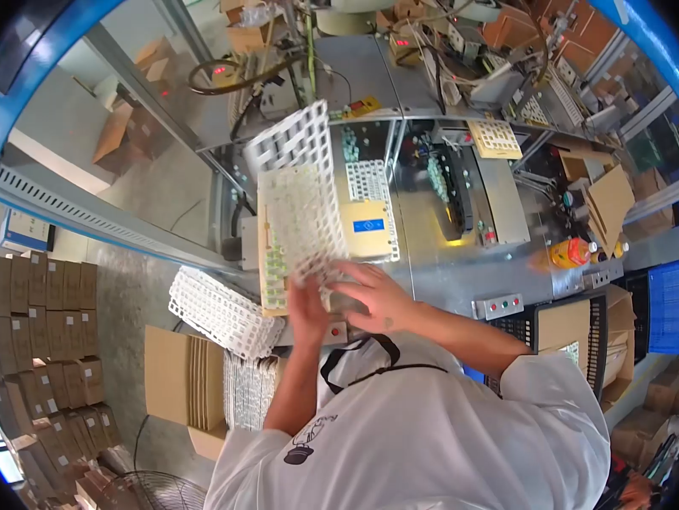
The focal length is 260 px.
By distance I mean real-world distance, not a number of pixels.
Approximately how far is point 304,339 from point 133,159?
7.472 feet

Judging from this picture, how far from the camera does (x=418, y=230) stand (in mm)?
777

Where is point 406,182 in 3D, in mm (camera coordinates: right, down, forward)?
(217, -237, 811)

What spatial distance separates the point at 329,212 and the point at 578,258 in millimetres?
815

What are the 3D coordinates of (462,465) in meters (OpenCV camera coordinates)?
(0.109, 0.186, 0.155)

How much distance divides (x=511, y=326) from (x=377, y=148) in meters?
0.815

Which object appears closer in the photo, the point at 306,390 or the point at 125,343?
the point at 306,390

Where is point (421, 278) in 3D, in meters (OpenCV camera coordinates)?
(0.243, 0.068, 0.747)

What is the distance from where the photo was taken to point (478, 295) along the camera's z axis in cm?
72.5

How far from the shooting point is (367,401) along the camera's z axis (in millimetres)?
310

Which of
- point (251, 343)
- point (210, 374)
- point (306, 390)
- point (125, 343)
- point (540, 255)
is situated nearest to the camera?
point (306, 390)

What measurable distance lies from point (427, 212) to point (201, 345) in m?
0.938

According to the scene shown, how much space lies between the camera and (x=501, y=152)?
57.6 cm

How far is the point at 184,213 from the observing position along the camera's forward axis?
1425 millimetres

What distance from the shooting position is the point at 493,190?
0.686 meters

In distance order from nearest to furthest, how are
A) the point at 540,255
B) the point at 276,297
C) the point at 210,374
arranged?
the point at 276,297, the point at 540,255, the point at 210,374

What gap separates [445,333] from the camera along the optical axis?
0.363m

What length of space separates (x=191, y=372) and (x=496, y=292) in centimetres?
113.4

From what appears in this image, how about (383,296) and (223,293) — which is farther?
(223,293)

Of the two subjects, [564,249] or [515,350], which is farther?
[564,249]

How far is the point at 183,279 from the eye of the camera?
0.691 metres

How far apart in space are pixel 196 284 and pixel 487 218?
90.0cm

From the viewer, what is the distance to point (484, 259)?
2.480ft
